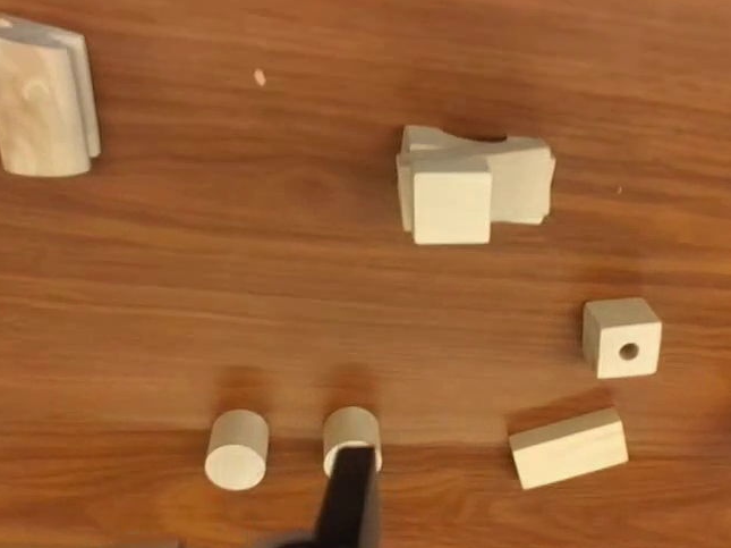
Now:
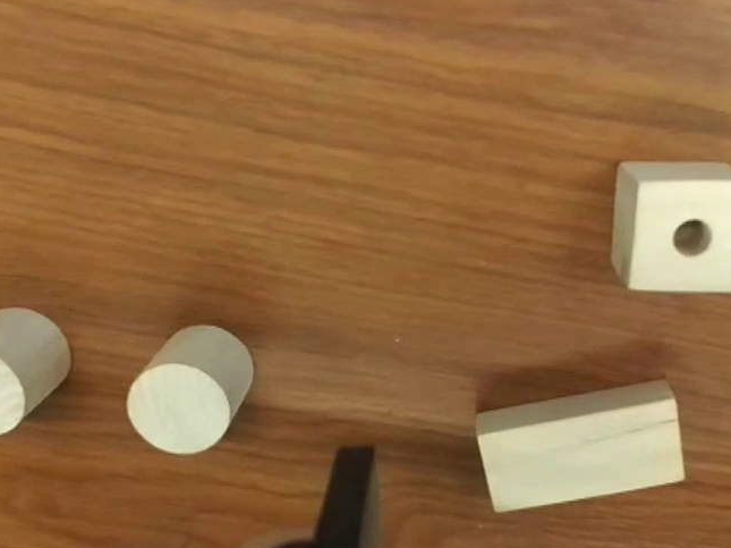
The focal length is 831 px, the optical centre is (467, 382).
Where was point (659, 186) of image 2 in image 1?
[611, 329]
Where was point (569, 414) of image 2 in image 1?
[563, 435]
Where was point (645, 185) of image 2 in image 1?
[604, 329]
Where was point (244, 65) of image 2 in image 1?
[375, 274]
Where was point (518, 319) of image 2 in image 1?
[530, 384]
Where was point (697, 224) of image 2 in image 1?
[631, 345]
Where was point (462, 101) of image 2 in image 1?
[497, 280]
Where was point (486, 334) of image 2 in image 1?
[512, 394]
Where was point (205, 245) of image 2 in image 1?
[350, 365]
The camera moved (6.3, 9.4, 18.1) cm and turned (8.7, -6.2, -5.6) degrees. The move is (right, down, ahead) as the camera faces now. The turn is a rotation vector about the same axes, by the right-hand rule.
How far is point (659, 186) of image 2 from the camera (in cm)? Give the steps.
Same point in image 1: (611, 329)
Lens distortion: small
Without the rotation = (611, 329) rotated by (-8.7, 6.2, 5.6) degrees = (705, 475)
Parallax in y = 475 - 186 = 289 px
Pixels from centre = 475 - 382 = 93 px
Depth = (focal length * move down - pixels from centre * move ahead) / parallax = (831 * 9.4 - 93 * 18.1) / 289 = (7811.4 - 1683.3) / 289 = 6128.1 / 289 = 21.2 cm
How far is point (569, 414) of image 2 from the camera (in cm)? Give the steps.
Same point in image 1: (563, 435)
Lens distortion: small
Without the rotation = (563, 435) rotated by (-8.7, 6.2, 5.6) degrees = (647, 580)
Parallax in y = 580 - 414 = 166 px
Pixels from centre = 580 - 382 = 198 px
Depth = (focal length * move down - pixels from centre * move ahead) / parallax = (831 * 9.4 - 198 * 18.1) / 166 = (7811.4 - 3583.8) / 166 = 4227.6 / 166 = 25.5 cm
